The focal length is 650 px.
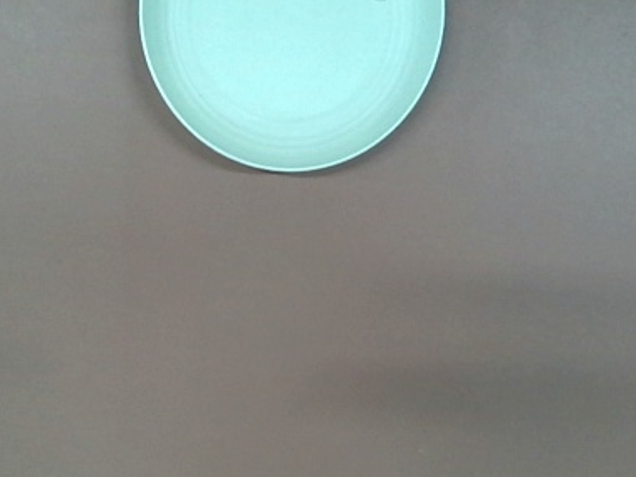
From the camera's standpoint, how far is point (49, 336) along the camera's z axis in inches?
21.05

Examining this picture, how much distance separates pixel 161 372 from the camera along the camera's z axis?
0.550 metres

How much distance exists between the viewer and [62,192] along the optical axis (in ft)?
1.697

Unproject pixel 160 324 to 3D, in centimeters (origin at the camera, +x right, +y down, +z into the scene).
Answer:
(-13.5, 7.4, 54.3)

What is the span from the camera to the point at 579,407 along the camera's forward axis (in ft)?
1.952

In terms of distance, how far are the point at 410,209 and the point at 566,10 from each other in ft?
0.634

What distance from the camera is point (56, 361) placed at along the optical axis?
539 mm

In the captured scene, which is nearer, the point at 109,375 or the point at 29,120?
the point at 29,120

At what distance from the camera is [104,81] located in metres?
0.508

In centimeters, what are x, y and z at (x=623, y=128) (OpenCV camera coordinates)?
(24.7, -8.8, 55.7)

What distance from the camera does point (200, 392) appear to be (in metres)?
0.557

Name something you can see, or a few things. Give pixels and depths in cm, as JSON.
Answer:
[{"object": "mint green plate", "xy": [292, 19], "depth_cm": 51.2}]

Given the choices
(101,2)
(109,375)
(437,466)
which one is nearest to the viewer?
(101,2)

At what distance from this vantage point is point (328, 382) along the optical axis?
0.567m

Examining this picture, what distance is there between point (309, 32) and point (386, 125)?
3.66 inches

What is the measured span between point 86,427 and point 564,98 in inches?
19.27

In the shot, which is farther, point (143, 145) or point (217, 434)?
point (217, 434)

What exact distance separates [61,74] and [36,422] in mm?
299
